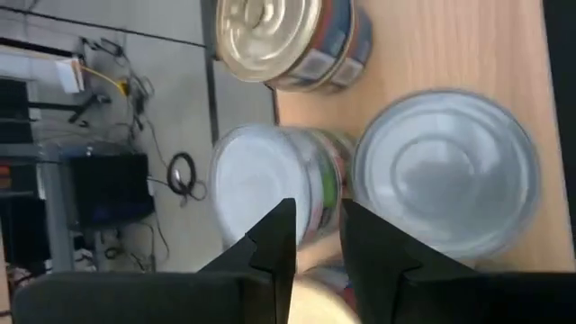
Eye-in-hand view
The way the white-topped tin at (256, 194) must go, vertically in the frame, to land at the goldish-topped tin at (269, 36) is up.
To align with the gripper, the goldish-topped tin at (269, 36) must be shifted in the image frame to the right.
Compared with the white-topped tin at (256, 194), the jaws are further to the right in the image.
